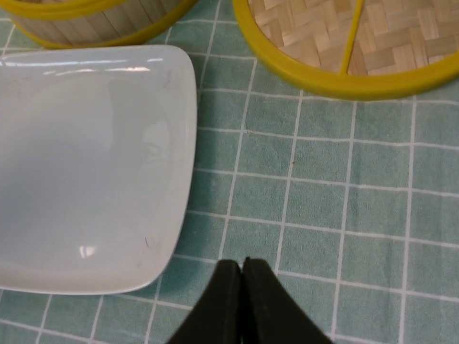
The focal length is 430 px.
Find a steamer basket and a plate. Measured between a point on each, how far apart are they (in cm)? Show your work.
Steamer basket: at (65, 24), depth ~ 41.5 cm
Plate: at (62, 214), depth ~ 40.1 cm
Difference across the image ~ 18.0 cm
Depth difference = 41.5 - 40.1 = 1.4 cm
Distance = sqrt(difference across the image**2 + depth difference**2) = sqrt(18.0**2 + 1.4**2) = 18.1 cm
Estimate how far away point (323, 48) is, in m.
0.378
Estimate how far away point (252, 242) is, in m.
0.357
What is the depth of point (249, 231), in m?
0.361
